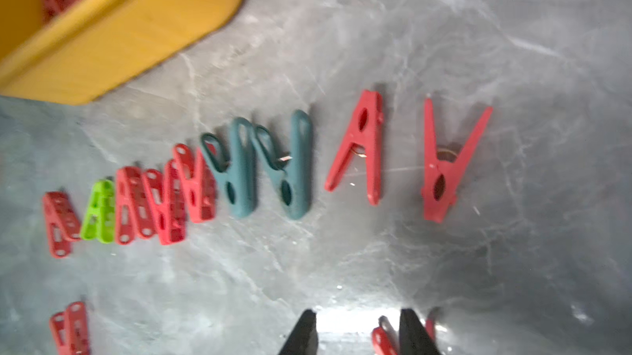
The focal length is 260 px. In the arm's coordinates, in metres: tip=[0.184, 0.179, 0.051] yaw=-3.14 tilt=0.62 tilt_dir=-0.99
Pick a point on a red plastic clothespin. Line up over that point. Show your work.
Red plastic clothespin: pixel (69, 329)
Where the gripper would land: (383, 281)
Error right in the image ≈ -0.260 m
Error up in the image ≈ -0.065 m
Image right, in the arm's axes = (cos(yaw), sin(yaw)) = (cos(-3.14), sin(-3.14)) = (-1.000, -0.002)
Image up, in the arm's axes = (-sin(yaw), cos(yaw)) = (0.002, -1.000)
Move = error right × image right + error up × image up = -0.260 × (-1.000, -0.002) + (-0.065) × (0.002, -1.000) = (0.260, 0.066) m
Target = tip + move = (0.184, 0.179) + (0.260, 0.066) = (0.444, 0.245) m
Distance to move = √(0.260² + 0.066²) = 0.268 m
Already lined up (within 0.02 m)? 0.268 ≥ 0.02, so no
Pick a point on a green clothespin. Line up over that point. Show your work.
Green clothespin: pixel (287, 170)
Where the gripper would land: (383, 281)
Error right in the image ≈ -0.051 m
Error up in the image ≈ 0.055 m
Image right, in the arm's axes = (cos(yaw), sin(yaw)) = (cos(-3.14), sin(-3.14)) = (-1.000, -0.002)
Image up, in the arm's axes = (-sin(yaw), cos(yaw)) = (0.002, -1.000)
Move = error right × image right + error up × image up = -0.051 × (-1.000, -0.002) + 0.055 × (0.002, -1.000) = (0.051, -0.055) m
Target = tip + move = (0.184, 0.179) + (0.051, -0.055) = (0.235, 0.124) m
Distance to move = √(0.051² + (-0.055)²) = 0.075 m
Already lined up (within 0.02 m)? 0.075 ≥ 0.02, so no
